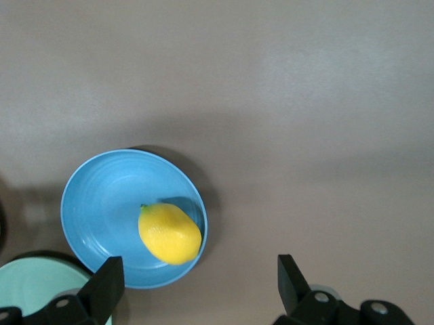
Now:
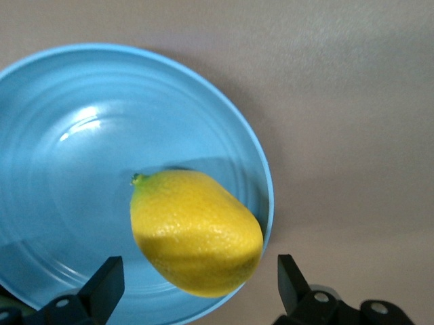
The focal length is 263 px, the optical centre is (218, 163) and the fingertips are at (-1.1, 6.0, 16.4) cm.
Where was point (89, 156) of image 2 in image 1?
[121, 194]
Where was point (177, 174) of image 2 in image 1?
[159, 205]
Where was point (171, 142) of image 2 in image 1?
[160, 189]
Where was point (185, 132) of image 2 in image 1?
[167, 184]
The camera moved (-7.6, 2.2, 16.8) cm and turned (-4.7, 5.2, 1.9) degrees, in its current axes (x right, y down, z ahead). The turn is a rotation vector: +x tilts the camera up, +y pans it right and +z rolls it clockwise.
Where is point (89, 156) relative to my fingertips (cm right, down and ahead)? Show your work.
Same point in image 1: (121, 194)
Lens distortion: small
Corrected for the turn = (121, 194) rotated by (4.7, -5.2, -1.9) degrees = (94, 177)
Parallax in y = 177 − 156 = 21 px
Pixels from centre = 177 − 163 = 14 px
Depth = (focal length × move down − pixels from centre × move ahead) ÷ parallax = (263 × 2.2 − 14 × 16.8) ÷ 21 = (578.6 − 235.2) ÷ 21 = 343.4 ÷ 21 = 16.4 cm
Right of the camera = (x − centre x) × depth ÷ focal length = (89 − 218) × 16.4 ÷ 263 = -8.0 cm
Down from the camera = (y − centre y) × depth ÷ focal length = (156 − 163) × 16.4 ÷ 263 = -0.4 cm
Offset = (right, down, depth) − fingertips = (-8.0, -0.4, 16.4) − (-1.1, 6.0, 16.4) = (-6.9, -6.4, 0.0) cm
Would closing now pinch that exact spot? no
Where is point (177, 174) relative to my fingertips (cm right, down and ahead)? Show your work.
Same point in image 1: (159, 205)
Lens distortion: small
Corrected for the turn = (159, 205) rotated by (4.7, -5.2, -1.9) degrees = (135, 186)
Parallax in x = 135 − 177 = -42 px
Pixels from centre = 135 − 218 = -83 px
Depth = (focal length × move right − pixels from centre × move ahead) ÷ parallax = (263 × (-7.6) − (-83) × 16.8) ÷ (-42) = (-1998.8 − (-1394.4)) ÷ (-42) = -604.4 ÷ (-42) = 14.4 cm
Right of the camera = (x − centre x) × depth ÷ focal length = (177 − 218) × 14.4 ÷ 263 = -2.2 cm
Down from the camera = (y − centre y) × depth ÷ focal length = (174 − 163) × 14.4 ÷ 263 = 0.6 cm
Offset = (right, down, depth) − fingertips = (-2.2, 0.6, 14.4) − (-1.1, 6.0, 16.4) = (-1.1, -5.4, -2.0) cm
Would closing now pinch that exact spot? no
